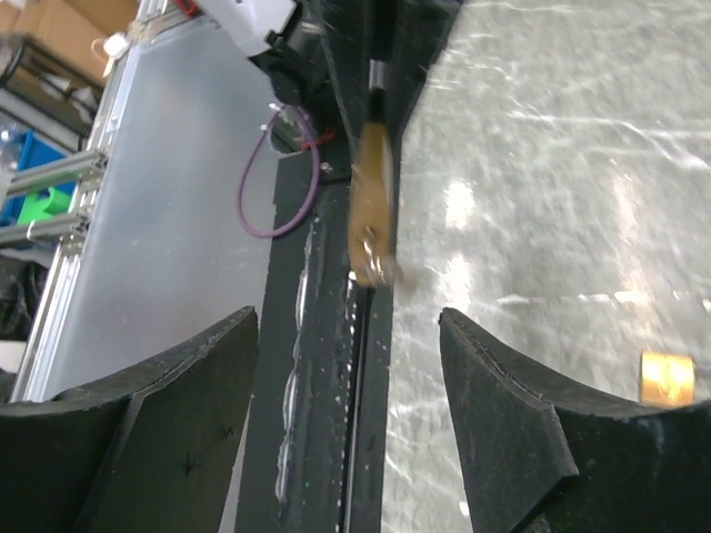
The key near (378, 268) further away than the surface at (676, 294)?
Nope.
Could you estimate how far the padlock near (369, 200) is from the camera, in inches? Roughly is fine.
Roughly 7 in.
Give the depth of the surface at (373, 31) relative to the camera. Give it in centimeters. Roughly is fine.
Roughly 17 cm.
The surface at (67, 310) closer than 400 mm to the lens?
Nope.
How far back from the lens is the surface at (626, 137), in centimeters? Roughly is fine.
Roughly 39 cm.
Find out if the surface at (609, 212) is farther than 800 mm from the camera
Nope.
